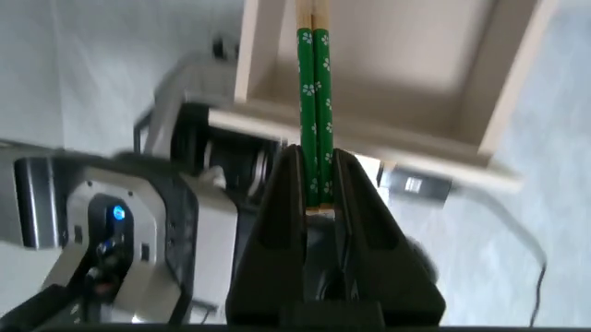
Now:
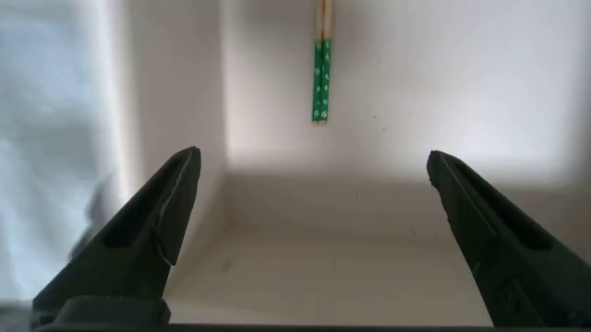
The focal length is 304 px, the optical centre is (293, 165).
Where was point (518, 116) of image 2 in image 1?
[436, 54]
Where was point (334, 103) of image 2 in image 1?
[343, 32]
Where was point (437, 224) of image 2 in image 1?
[385, 108]
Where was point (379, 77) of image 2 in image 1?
[369, 21]
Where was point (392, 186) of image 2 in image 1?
[365, 84]
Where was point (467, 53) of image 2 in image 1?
[418, 15]
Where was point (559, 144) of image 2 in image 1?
[453, 72]
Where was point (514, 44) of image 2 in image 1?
[442, 14]
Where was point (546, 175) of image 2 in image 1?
[443, 88]
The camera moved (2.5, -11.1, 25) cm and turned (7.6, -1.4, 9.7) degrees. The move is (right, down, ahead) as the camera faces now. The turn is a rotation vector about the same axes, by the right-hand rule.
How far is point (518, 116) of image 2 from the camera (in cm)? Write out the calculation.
Same point in image 1: (436, 54)
Lens distortion: small
With the camera's turn undone = (436, 54) rotated by (-7.6, 1.4, -9.7) degrees = (422, 75)
Disparity in x = 422 - 518 = -96 px
Pixels from centre = 422 - 293 = 129 px
Depth = (focal length * move right - pixels from centre * move ahead) / disparity = (304 * 2.5 - 129 * 25) / (-96) = (760 - 3225) / (-96) = -2465 / (-96) = 25.7 cm
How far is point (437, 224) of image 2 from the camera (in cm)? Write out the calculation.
Same point in image 1: (385, 108)
Lens distortion: small
With the camera's turn undone = (385, 108) rotated by (-7.6, 1.4, -9.7) degrees = (384, 133)
Disparity in y = 133 - 224 = -91 px
Pixels from centre = 133 - 165 = -32 px
Depth = (focal length * move down - pixels from centre * move ahead) / disparity = (304 * (-11.1) - (-32) * 25) / (-91) = (-3374.4 - (-800)) / (-91) = -2574.4 / (-91) = 28.3 cm
